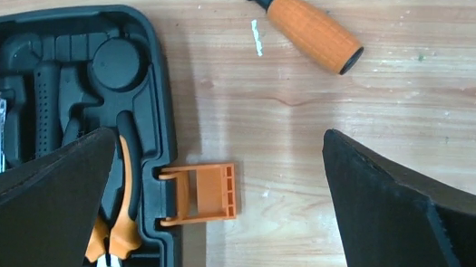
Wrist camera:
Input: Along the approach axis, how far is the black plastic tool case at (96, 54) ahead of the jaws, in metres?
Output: 0.095m
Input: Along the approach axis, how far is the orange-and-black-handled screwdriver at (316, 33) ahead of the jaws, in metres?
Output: 0.083m
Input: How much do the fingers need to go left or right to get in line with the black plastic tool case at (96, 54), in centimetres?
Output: 8.7cm left
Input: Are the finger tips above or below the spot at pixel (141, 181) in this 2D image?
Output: above
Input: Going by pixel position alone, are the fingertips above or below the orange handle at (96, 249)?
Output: above
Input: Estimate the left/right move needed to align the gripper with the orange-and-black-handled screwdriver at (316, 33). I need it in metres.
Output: 0.057m right
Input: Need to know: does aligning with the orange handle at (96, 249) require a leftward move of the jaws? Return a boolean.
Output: true
